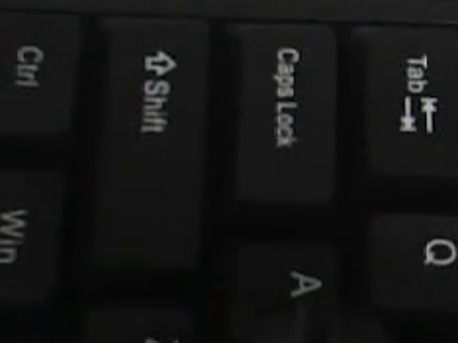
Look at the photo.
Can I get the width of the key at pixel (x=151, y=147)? approximately 1.5 centimetres
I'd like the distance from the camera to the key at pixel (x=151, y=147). approximately 13.5 centimetres
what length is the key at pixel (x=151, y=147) approximately 3.8 centimetres
